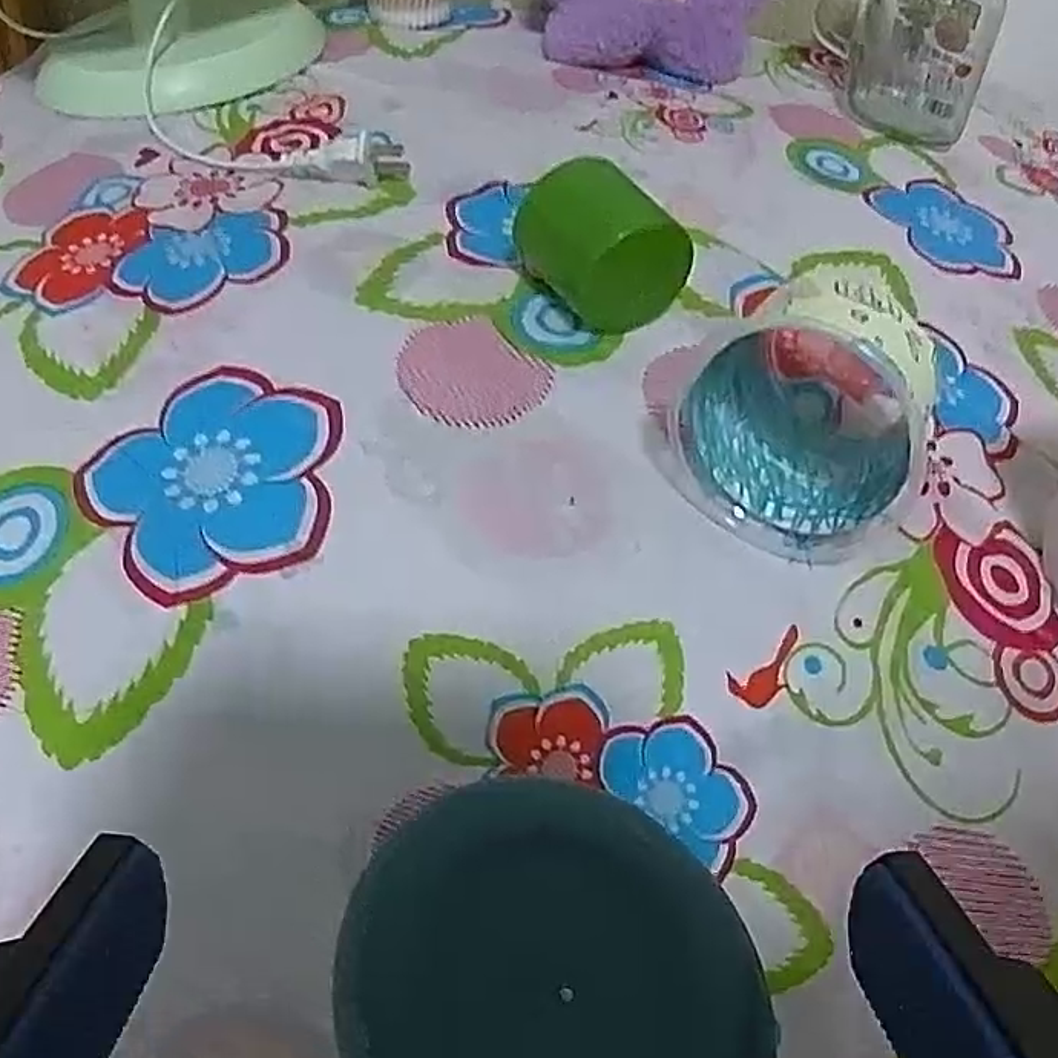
Would a camera move just long enough to touch the green cup near x=603, y=243 be too short to touch the dark teal cup near x=561, y=1017? Answer in JSON.
Answer:
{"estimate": "no"}
If a sideways scanning beam hits the yellow paper cup near x=807, y=427 after the dark teal cup near x=561, y=1017, is it travelling toward the right or left? Answer in JSON.
Answer:
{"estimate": "right"}
Numbering the items starting from the image's right edge, which gets number 1, the yellow paper cup near x=807, y=427 or the green cup near x=603, y=243? Answer in JSON.
Answer:
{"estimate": "the yellow paper cup"}
Were the two exactly the same model, which would appear bigger in this gripper's view, the yellow paper cup near x=807, y=427 or the dark teal cup near x=561, y=1017? Answer in JSON.
Answer:
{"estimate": "the dark teal cup"}
